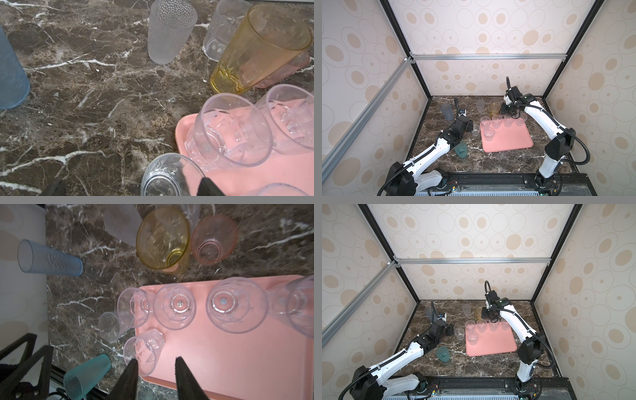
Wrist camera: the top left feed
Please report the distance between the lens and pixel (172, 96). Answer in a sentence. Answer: The z-distance from the camera to pixel (172, 96) is 0.352 metres.
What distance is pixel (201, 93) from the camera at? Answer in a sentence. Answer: The depth of pixel (201, 93) is 0.368 metres.
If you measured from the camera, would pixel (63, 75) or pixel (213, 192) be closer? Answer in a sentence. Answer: Between pixel (63, 75) and pixel (213, 192), the one more in the foreground is pixel (213, 192).
